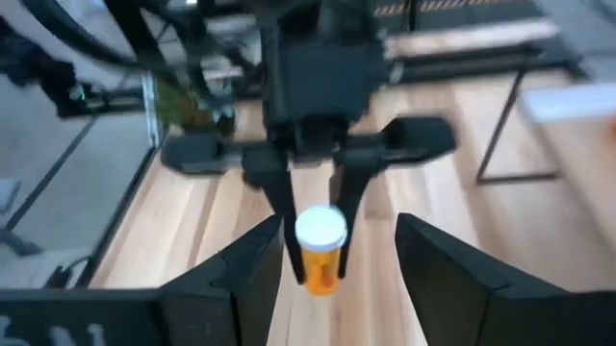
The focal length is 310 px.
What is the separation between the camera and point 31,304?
0.035 m

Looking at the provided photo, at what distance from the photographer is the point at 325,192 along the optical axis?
447 millimetres

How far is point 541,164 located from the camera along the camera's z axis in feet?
1.384

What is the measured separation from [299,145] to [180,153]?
69 mm

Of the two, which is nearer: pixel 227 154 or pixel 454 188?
pixel 227 154

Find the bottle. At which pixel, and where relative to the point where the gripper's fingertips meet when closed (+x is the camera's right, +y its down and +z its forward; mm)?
(320, 252), offset (-7, 21, 50)

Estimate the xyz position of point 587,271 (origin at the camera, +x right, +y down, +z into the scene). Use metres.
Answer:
(0.290, 0.102, 0.326)

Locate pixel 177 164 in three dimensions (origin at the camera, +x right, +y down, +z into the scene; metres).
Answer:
(-0.077, -0.006, 0.177)

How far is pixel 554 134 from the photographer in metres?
0.265

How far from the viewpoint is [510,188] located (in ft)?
1.328

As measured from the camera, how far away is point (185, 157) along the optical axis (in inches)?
7.02

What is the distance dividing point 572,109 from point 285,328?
35.2 centimetres

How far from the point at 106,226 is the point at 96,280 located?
0.321 feet

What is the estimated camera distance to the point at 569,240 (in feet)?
1.147

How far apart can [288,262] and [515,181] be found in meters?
0.316

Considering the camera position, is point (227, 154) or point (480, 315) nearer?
point (480, 315)

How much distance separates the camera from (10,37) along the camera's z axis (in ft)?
1.791
